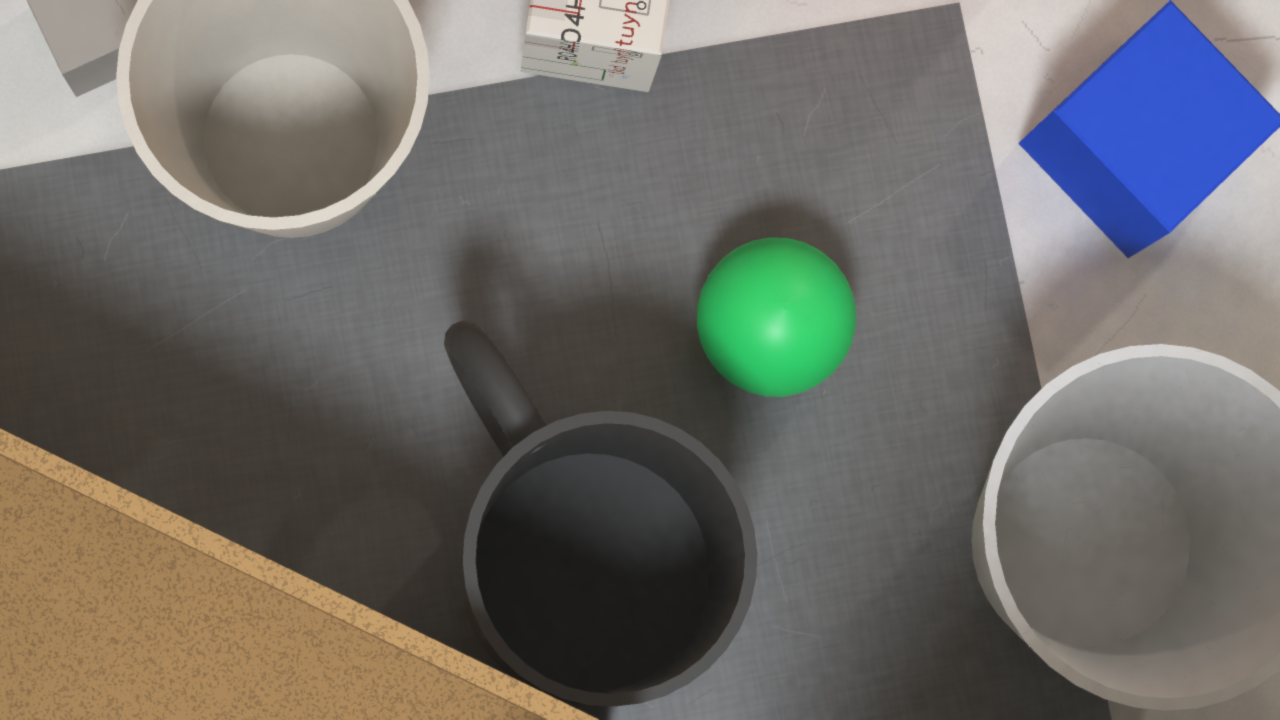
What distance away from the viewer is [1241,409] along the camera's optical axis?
26.28 inches

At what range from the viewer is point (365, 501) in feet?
2.342

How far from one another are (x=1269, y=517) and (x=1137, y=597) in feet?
0.181

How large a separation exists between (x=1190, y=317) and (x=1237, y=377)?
86 millimetres

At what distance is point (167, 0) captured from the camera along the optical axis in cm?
65.3

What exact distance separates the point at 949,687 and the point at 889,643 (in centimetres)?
2.0

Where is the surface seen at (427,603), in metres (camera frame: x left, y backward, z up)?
(0.058, -0.712, -0.066)

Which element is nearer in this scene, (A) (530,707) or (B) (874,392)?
(A) (530,707)

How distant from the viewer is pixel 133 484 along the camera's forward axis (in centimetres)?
71.0

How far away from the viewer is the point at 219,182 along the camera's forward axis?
71.7cm

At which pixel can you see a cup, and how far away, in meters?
(1141, 527), 0.725 meters

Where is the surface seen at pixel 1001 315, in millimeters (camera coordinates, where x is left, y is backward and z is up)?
(-101, -733, 12)

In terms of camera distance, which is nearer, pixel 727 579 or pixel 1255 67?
pixel 727 579

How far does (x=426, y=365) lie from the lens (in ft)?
2.360

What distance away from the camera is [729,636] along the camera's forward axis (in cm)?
62.7

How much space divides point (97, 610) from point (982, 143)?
10.84 inches

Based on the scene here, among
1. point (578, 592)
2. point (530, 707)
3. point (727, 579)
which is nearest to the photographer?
point (530, 707)

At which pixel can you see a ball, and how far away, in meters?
(776,317), 0.685 meters

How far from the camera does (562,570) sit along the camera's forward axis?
0.711 meters
